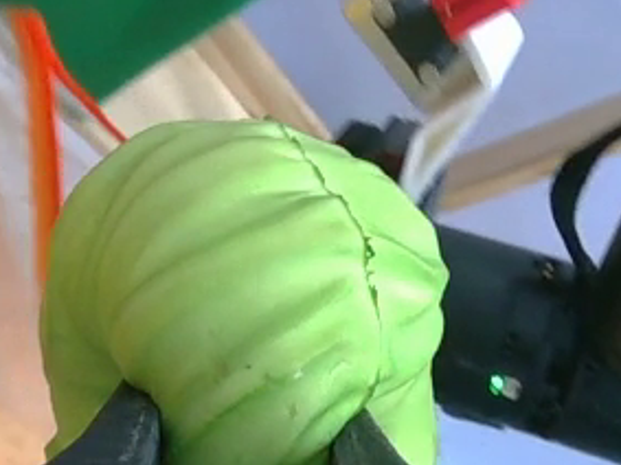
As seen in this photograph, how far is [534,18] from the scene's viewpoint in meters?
0.72

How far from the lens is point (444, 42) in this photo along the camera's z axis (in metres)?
0.23

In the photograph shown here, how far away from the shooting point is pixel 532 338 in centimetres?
25.0

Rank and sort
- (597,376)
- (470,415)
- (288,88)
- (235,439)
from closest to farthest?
(235,439)
(597,376)
(470,415)
(288,88)

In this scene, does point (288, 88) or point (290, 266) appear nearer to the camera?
point (290, 266)

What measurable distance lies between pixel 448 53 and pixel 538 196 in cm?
56.2

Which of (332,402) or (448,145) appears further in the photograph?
(448,145)

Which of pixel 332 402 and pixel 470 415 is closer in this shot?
pixel 332 402

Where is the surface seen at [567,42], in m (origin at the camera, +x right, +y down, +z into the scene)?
(0.207, -0.153, 0.719)

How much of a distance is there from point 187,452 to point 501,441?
0.81 meters

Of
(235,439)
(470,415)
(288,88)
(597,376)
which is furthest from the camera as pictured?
(288,88)

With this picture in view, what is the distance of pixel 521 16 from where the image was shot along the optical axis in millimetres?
726

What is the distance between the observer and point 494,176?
74.7 centimetres

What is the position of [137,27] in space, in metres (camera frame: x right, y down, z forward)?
(-0.088, -0.103, 0.434)

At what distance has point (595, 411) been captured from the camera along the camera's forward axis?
24.8cm

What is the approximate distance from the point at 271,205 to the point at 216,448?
1.38 inches

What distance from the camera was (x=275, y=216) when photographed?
0.398 ft

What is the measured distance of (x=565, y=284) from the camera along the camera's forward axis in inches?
10.20

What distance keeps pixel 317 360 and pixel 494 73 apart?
0.14 m

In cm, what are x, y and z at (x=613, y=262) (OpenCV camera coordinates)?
(7.5, 0.8, 21.8)

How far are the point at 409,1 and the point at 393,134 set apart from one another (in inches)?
2.36

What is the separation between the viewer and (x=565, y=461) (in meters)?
0.85

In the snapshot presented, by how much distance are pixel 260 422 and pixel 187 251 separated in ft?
0.08
